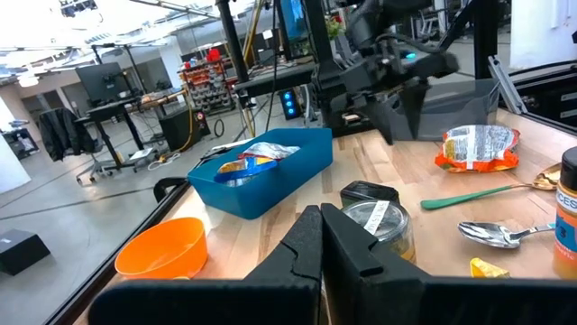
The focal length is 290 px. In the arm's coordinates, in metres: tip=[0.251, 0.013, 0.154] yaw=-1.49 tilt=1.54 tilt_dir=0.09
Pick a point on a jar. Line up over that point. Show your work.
Jar: pixel (563, 262)
Where the gripper would land: below the image
Offset right in the image ~ 0.183 m
Offset up in the image ~ 0.101 m
Image right, in the arm's axes = (cos(yaw), sin(yaw)) = (cos(-1.49), sin(-1.49)) = (0.081, -0.997)
Image up, in the arm's axes = (-sin(yaw), cos(yaw)) = (0.997, 0.081)
Move = offset right * image right + offset up * image up = 0.183 * (0.081, -0.997) + 0.101 * (0.997, 0.081) = (0.116, -0.174) m
Goal = tip + move = (0.251, 0.013) + (0.116, -0.174) = (0.367, -0.161) m
Distance to move = sqrt(0.116**2 + (-0.174)**2) = 0.209 m
Already lined up (within 0.02 m)? 0.209 >= 0.02, so no
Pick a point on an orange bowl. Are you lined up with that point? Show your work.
Orange bowl: pixel (181, 256)
Where the gripper would land: below the image
Offset right in the image ~ -0.187 m
Offset up in the image ~ 0.196 m
Image right, in the arm's axes = (cos(yaw), sin(yaw)) = (cos(-1.49), sin(-1.49)) = (0.081, -0.997)
Image up, in the arm's axes = (-sin(yaw), cos(yaw)) = (0.997, 0.081)
Move = offset right * image right + offset up * image up = -0.187 * (0.081, -0.997) + 0.196 * (0.997, 0.081) = (0.180, 0.202) m
Goal = tip + move = (0.251, 0.013) + (0.180, 0.202) = (0.431, 0.215) m
Distance to move = sqrt(0.180**2 + 0.202**2) = 0.271 m
Lined up (within 0.02 m)? 0.271 >= 0.02, so no
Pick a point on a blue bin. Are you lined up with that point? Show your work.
Blue bin: pixel (247, 199)
Where the gripper would land: below the image
Offset right in the image ~ -0.120 m
Offset up in the image ~ 0.318 m
Image right, in the arm's axes = (cos(yaw), sin(yaw)) = (cos(-1.49), sin(-1.49)) = (0.081, -0.997)
Image up, in the arm's axes = (-sin(yaw), cos(yaw)) = (0.997, 0.081)
Move = offset right * image right + offset up * image up = -0.120 * (0.081, -0.997) + 0.318 * (0.997, 0.081) = (0.307, 0.145) m
Goal = tip + move = (0.251, 0.013) + (0.307, 0.145) = (0.558, 0.158) m
Distance to move = sqrt(0.307**2 + 0.145**2) = 0.340 m
Lined up (within 0.02 m)? 0.340 >= 0.02, so no
